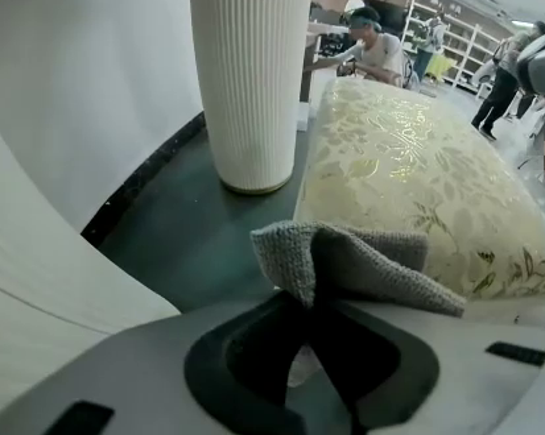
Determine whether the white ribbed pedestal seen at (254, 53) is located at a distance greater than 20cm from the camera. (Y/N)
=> Y
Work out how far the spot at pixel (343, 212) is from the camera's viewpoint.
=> 11.5cm
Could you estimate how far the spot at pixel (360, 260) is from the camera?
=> 8.9cm
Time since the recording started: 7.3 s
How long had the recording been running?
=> The recording had been running for 7.3 s.
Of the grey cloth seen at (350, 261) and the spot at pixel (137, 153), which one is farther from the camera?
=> The spot at pixel (137, 153)
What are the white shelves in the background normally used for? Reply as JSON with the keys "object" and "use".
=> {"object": "shelves", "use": "storing or displaying things"}
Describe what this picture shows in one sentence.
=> A black gripper holds a grey cloth beside a cream floral surface and a white ribbed cylinder, with people and shelves in the background.
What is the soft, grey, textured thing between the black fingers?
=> A piece of cloth
